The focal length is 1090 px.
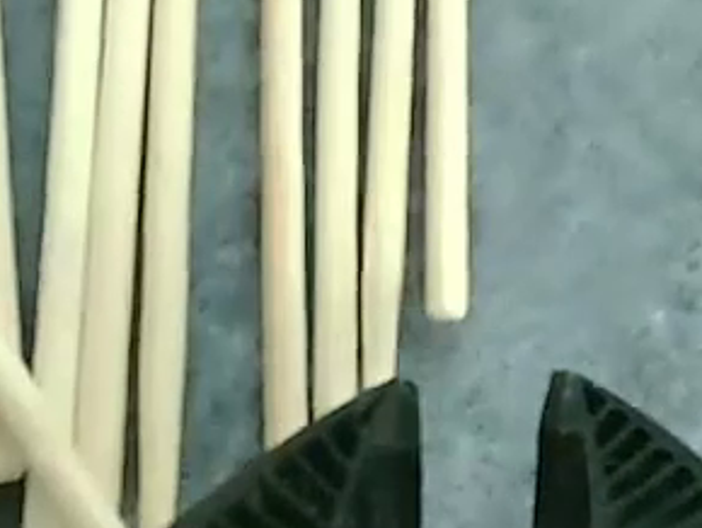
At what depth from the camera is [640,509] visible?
0.328 ft

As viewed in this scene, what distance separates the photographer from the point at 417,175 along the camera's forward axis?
149 millimetres

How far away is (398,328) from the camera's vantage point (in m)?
0.144

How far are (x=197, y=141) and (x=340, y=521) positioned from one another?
6.2 centimetres

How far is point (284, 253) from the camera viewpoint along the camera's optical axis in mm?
141

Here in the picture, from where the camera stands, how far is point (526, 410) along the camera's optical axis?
14.8 cm

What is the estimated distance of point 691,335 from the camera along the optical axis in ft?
0.502

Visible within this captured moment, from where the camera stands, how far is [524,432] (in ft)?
0.485

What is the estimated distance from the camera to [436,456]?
0.146 metres

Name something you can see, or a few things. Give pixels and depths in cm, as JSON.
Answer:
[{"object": "chopsticks", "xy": [337, 25], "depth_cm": 14.6}]

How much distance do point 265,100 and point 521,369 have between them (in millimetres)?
50

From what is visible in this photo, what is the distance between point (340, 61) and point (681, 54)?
5.4 centimetres

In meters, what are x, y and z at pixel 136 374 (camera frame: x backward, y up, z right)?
(-0.142, -0.014, -0.026)

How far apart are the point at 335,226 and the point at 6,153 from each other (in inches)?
1.64

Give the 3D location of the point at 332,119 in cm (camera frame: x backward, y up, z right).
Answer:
(-14.4, 1.9, -0.2)
